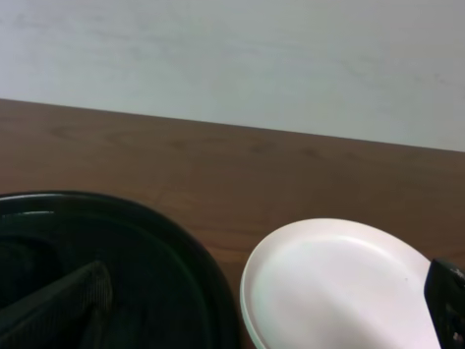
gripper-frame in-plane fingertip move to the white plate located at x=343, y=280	right: 7.9 cm; down: 15.5 cm
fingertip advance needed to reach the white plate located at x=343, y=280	16.6 cm
